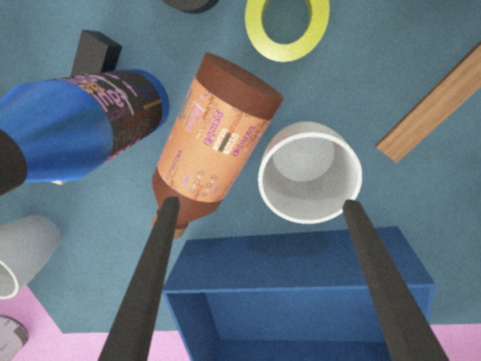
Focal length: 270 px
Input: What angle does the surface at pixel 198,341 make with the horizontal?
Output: about 90°
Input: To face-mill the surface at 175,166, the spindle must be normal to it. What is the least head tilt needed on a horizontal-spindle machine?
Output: about 64°
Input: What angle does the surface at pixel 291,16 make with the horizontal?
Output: about 0°
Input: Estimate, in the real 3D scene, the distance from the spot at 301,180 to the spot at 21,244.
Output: about 27.1 cm
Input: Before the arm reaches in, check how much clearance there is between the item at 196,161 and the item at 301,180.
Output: about 0.7 cm
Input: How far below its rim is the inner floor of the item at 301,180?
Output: about 5.1 cm
